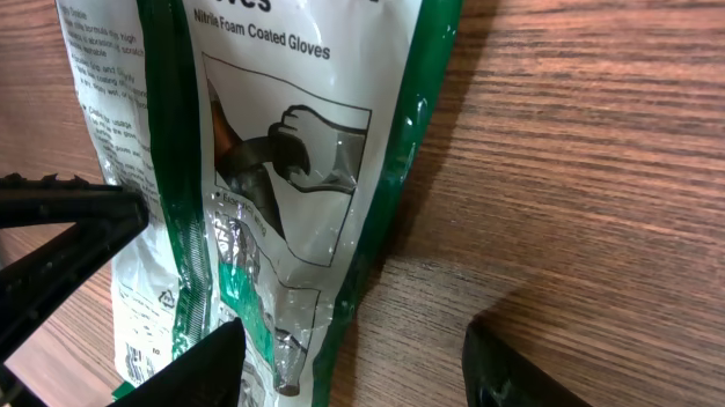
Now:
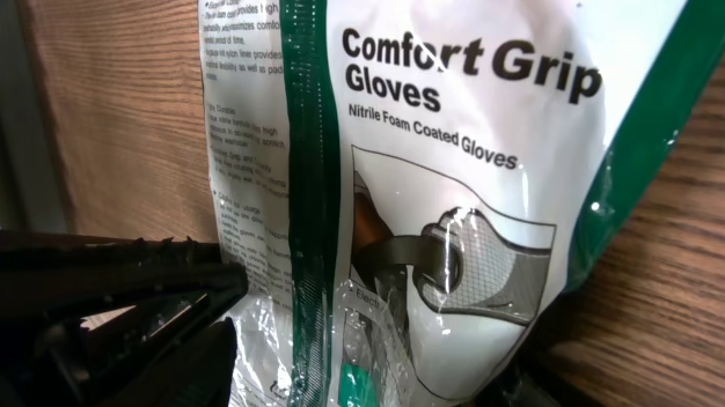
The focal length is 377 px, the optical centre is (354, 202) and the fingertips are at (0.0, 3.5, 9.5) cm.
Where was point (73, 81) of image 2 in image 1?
out of view
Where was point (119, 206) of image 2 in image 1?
[29, 161]
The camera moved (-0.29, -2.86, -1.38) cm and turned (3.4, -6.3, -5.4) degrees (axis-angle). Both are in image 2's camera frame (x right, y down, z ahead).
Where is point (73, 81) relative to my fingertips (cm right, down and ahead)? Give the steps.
Same point in image 1: out of view, so can't triangulate
Depth by eye ~ 24.3 cm
Right of the camera ~ -18.4 cm
Down from the camera ~ -7.9 cm
From the fingertips = (right, down, depth) - fingertips = (-18.4, -7.9, 24.3) - (0.0, 3.5, 9.5) = (-18.4, -11.4, 14.8) cm
Would the fingertips close on that exact spot? no
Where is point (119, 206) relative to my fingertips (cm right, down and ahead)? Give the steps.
Same point in image 1: (29, 161)
Lens distortion: small
Without the rotation = (29, 161) rotated by (-3.4, 6.3, 5.4) degrees = (101, 160)
Disparity in y = 160 - 206 = -46 px
Pixels from centre = 160 - 202 = -42 px
Depth = (focal length * move down - pixels from centre * move ahead) / disparity = (377 * (-2.86) - (-42) * (-1.38)) / (-46) = (-1078.22 - 57.96) / (-46) = -1136.18 / (-46) = 24.7 cm
Right of the camera = (x - centre x) * depth / focal length = (119 - 354) * 24.7 / 377 = -15.4 cm
Down from the camera = (y - centre y) * depth / focal length = (206 - 202) * 24.7 / 377 = 0.3 cm
From the fingertips = (right, down, depth) - fingertips = (-15.4, 0.3, 24.7) - (0.0, 3.5, 9.5) = (-15.4, -3.2, 15.2) cm
Would the fingertips close on that exact spot? no
